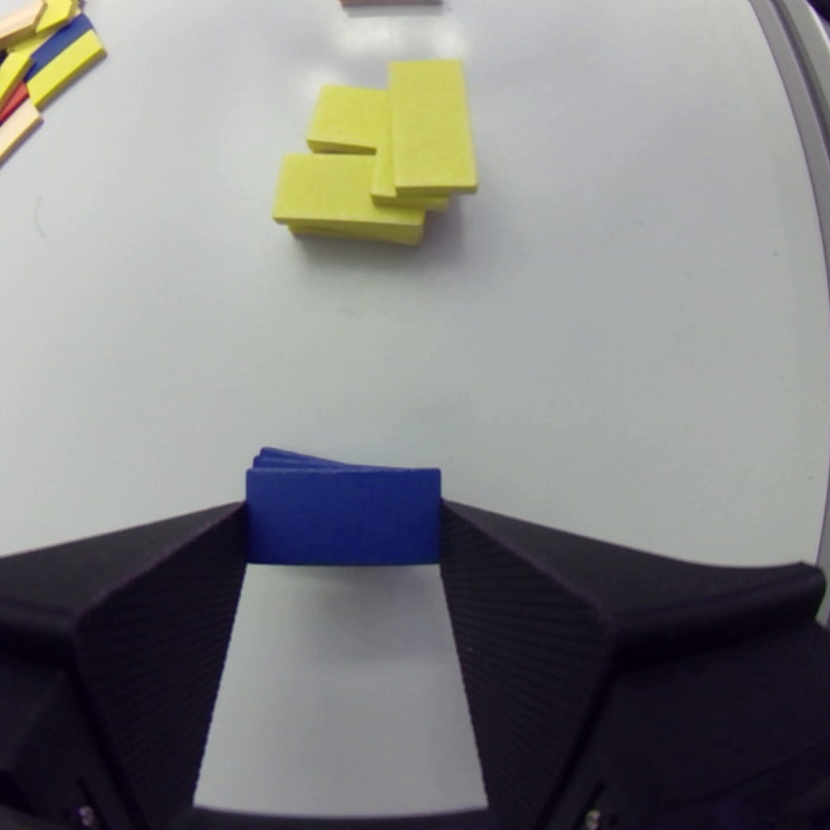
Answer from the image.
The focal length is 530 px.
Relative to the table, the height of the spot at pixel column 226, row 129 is 0.0 cm.
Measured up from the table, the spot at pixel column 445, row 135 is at 3.5 cm.
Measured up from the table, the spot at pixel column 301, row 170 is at 2.3 cm.
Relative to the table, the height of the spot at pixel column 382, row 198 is 2.7 cm.
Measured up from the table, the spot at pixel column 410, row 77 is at 3.5 cm.
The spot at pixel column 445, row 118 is 3.5 cm above the table.
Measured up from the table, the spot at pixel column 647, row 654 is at 10.0 cm.
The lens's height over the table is 15.3 cm.
